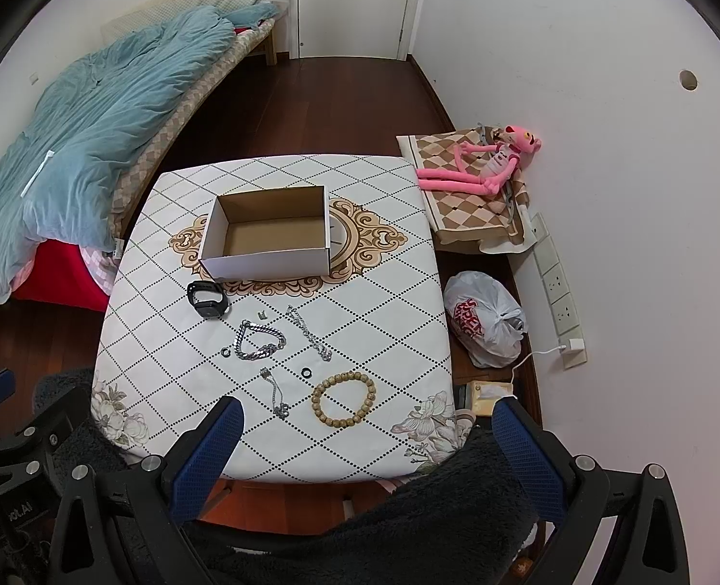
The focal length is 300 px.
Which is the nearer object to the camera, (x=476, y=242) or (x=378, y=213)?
(x=378, y=213)

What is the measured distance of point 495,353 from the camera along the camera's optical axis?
0.749 m

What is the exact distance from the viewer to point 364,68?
1778 mm

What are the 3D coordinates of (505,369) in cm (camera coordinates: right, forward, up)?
(44.3, 81.0, -23.0)

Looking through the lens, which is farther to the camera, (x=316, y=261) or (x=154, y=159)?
(x=154, y=159)

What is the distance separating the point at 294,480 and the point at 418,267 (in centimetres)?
35.5

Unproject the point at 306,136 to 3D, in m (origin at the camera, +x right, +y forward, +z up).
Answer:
(-0.262, 1.307, 0.772)

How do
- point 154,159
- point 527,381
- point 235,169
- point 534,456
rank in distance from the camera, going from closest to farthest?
point 534,456, point 235,169, point 154,159, point 527,381

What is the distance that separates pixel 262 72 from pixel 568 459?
2535 mm

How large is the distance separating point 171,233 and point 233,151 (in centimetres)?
100.7

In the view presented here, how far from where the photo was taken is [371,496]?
2.177 ft

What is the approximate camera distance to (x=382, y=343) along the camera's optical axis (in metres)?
0.400

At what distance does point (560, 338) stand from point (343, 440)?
64.1 cm

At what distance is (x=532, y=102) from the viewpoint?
2.172ft

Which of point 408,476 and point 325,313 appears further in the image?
point 325,313

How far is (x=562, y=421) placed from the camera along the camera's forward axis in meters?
0.608

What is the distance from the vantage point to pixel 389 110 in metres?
1.479

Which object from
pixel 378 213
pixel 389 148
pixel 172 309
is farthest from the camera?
pixel 389 148

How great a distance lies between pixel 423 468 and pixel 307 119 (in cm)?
160.2

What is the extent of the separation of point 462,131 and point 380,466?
108.0cm

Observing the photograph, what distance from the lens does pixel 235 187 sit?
516 millimetres

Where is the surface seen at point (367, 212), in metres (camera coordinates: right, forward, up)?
(0.012, 0.500, 0.137)

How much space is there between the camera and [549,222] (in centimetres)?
69.8
